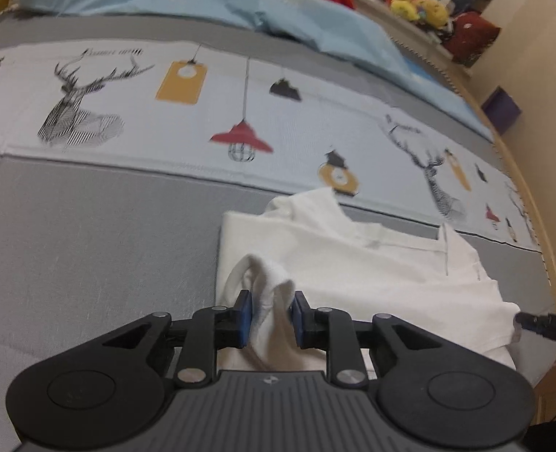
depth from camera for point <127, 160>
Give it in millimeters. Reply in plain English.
From the lens, point <127, 160> is about 259 mm away.
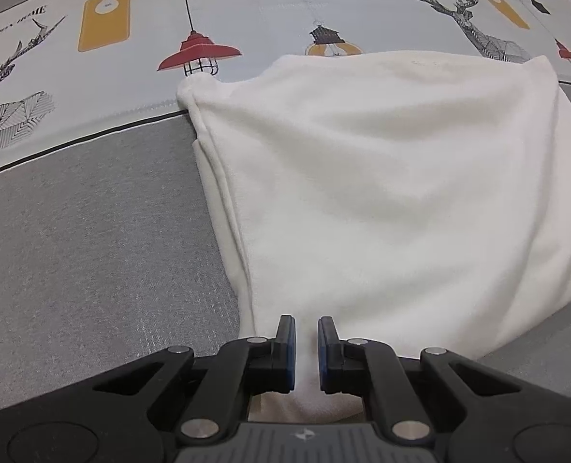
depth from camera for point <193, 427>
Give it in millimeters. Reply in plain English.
From the lens, point <193, 427> is about 61 mm away.
